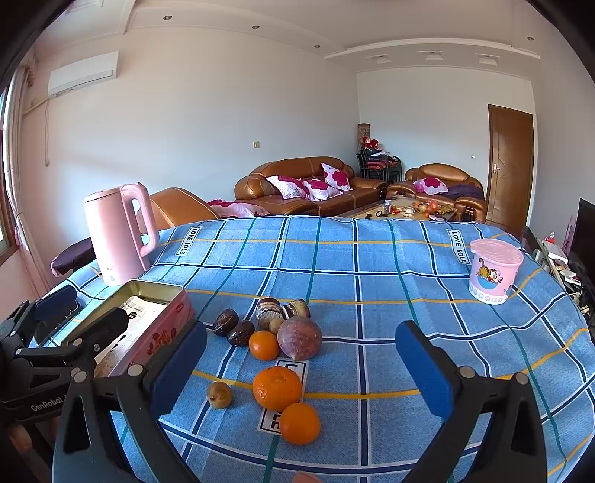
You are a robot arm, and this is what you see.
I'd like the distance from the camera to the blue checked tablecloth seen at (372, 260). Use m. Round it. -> 0.42 m.
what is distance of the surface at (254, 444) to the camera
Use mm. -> 147 mm.
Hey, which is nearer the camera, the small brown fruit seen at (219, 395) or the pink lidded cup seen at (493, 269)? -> The small brown fruit.
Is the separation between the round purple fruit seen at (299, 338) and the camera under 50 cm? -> Yep.
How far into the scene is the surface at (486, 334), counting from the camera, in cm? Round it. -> 22 cm.
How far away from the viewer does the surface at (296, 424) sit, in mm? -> 148 mm.
